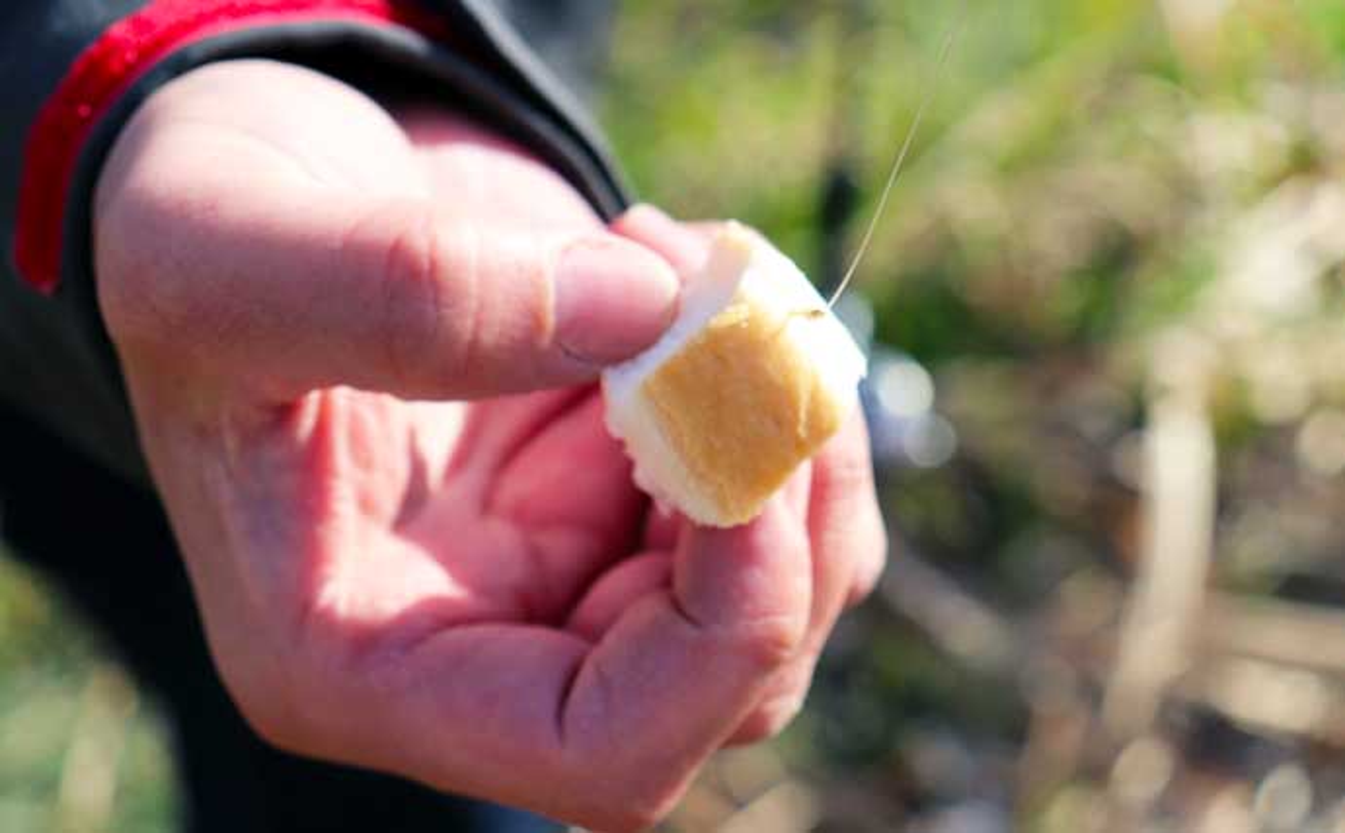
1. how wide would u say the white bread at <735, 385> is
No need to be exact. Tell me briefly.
Measured across, the white bread at <735, 385> comes to 2cm.
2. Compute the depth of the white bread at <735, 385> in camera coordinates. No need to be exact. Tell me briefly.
From where the picture was taken, the white bread at <735, 385> is about 27cm away.
